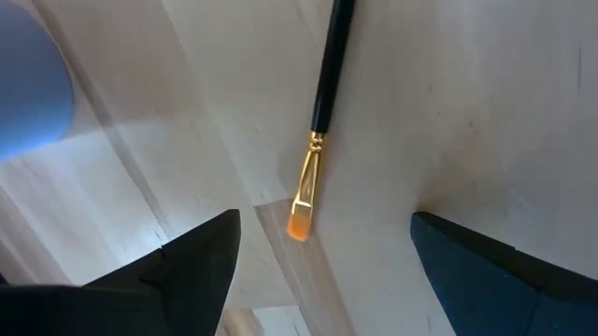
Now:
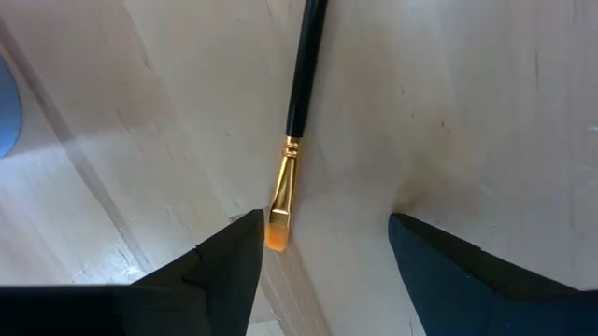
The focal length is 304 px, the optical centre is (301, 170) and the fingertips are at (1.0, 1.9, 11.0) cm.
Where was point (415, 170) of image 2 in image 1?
[439, 169]
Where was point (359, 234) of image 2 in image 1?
[382, 226]
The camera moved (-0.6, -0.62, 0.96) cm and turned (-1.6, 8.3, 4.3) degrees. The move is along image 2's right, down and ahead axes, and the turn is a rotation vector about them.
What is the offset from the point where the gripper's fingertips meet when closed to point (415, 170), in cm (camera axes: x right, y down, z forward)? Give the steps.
Same point in image 1: (439, 169)
Lens distortion: small
Without the rotation = (439, 169) rotated by (1.6, -8.3, -4.3) degrees = (388, 153)
Disparity in x = 388 − 415 = -27 px
Pixels from centre = 388 − 301 = 87 px
Depth = (focal length × move right − pixels from centre × move ahead) ÷ disparity = (304 × (-0.6) − 87 × 0.96) ÷ (-27) = (-182.4 − 83.52) ÷ (-27) = -265.92 ÷ (-27) = 9.8 cm
Right of the camera = (x − centre x) × depth ÷ focal length = (415 − 301) × 9.8 ÷ 304 = 3.7 cm
Down from the camera = (y − centre y) × depth ÷ focal length = (170 − 170) × 9.8 ÷ 304 = 0.0 cm
From the fingertips = (right, down, depth) − fingertips = (3.7, 0.0, 9.8) − (1.0, 1.9, 11.0) = (2.7, -1.9, -1.2) cm
Is that point where the fingertips would close? no
